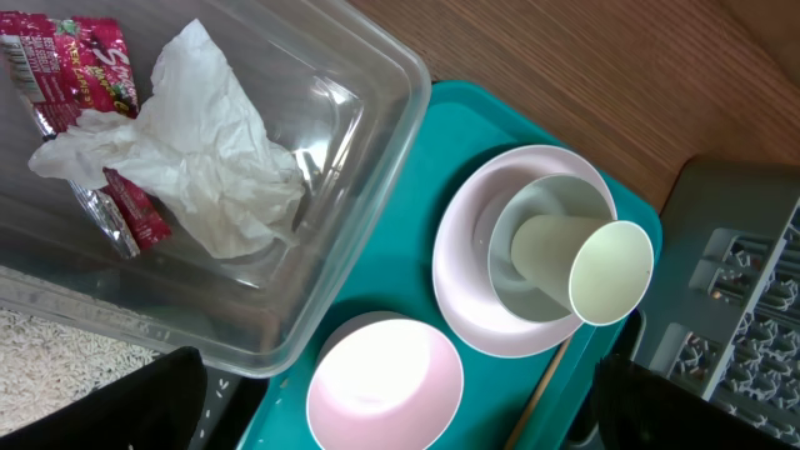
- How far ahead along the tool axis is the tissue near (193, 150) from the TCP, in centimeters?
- That'd be 16.4 centimeters.
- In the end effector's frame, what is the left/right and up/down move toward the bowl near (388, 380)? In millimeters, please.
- It's 11 millimeters left and 191 millimeters down.
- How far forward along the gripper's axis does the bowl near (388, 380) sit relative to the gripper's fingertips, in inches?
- Still 6.9 inches.
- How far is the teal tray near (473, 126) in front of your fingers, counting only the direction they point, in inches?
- 10.4 inches from the fingertips.
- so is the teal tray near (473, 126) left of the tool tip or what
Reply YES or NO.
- NO
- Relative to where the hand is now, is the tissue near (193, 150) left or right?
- My answer: left.
